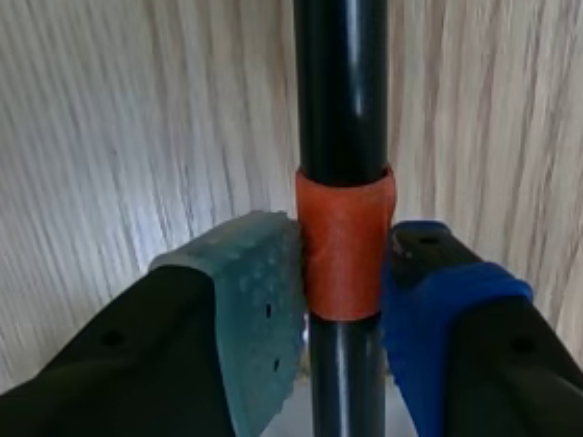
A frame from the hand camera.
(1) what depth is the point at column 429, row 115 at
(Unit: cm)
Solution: 12.9 cm
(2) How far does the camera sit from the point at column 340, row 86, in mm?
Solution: 98 mm
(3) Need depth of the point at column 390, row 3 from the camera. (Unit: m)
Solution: 0.120 m
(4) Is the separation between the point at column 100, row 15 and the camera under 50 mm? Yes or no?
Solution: no
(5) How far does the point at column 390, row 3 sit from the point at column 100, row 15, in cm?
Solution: 4.2 cm
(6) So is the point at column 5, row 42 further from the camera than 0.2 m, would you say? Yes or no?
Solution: no
